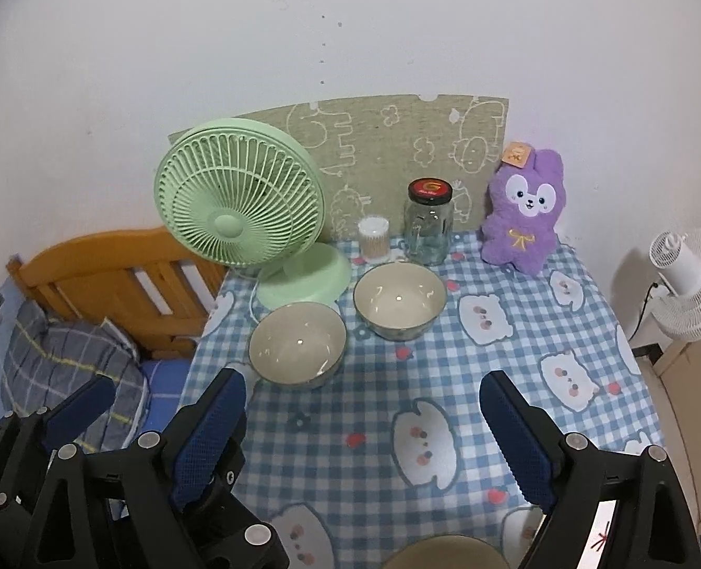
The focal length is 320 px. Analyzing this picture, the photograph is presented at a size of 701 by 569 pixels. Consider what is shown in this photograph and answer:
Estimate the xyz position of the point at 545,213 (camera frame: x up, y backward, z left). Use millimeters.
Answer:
(118, -453, -321)

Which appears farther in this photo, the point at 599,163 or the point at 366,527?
the point at 599,163

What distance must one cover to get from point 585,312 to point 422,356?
0.298m

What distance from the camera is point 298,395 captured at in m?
0.412

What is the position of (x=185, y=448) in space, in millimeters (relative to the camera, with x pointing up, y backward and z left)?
(-43, -68, 43)

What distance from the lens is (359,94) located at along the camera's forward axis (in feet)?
1.440

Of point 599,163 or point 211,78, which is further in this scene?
point 599,163

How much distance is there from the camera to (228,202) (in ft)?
1.051

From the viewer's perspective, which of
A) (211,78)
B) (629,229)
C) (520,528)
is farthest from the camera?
(629,229)

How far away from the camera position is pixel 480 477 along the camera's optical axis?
0.980 ft

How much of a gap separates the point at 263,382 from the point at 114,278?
0.586 meters

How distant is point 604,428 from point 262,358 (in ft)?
1.545

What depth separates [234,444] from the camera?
3.96 inches

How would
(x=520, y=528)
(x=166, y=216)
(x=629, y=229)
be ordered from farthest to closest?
(x=629, y=229) > (x=166, y=216) > (x=520, y=528)

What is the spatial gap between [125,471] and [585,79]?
69.0 cm

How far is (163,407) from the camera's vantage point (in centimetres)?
71.8

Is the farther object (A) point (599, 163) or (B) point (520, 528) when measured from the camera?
(A) point (599, 163)

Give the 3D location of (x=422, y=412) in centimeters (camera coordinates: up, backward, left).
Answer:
(-16.0, -37.3, -8.9)

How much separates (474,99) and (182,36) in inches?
19.21

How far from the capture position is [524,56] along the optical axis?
36.2 cm

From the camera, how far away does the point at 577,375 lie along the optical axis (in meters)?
0.364

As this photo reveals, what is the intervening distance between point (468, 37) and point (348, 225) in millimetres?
409

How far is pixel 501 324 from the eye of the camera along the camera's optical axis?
448 mm
